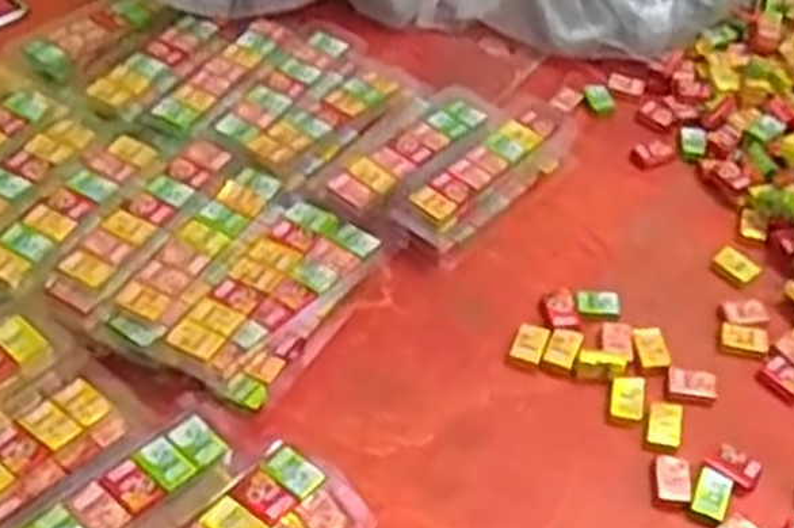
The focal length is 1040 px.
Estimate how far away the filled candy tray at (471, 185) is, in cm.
63.6
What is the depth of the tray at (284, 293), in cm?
55.2
